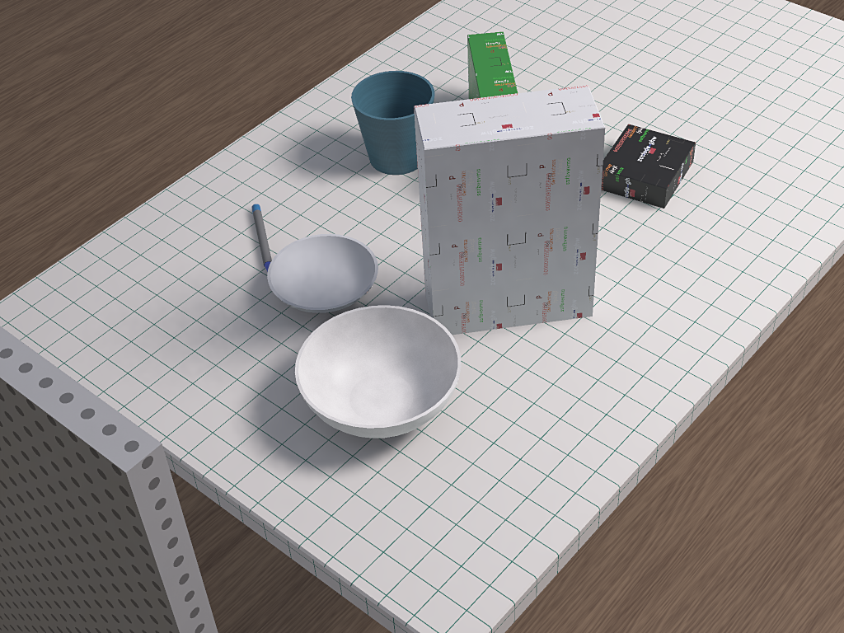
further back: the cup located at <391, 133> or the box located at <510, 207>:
the cup
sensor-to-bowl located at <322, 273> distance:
1.28 metres
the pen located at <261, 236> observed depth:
1.32 metres
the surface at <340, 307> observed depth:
1.22 metres
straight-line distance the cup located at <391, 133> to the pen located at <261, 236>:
0.17 metres
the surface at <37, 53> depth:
3.28 metres
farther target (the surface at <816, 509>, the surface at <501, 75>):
the surface at <816, 509>
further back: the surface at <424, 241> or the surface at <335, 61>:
the surface at <335, 61>
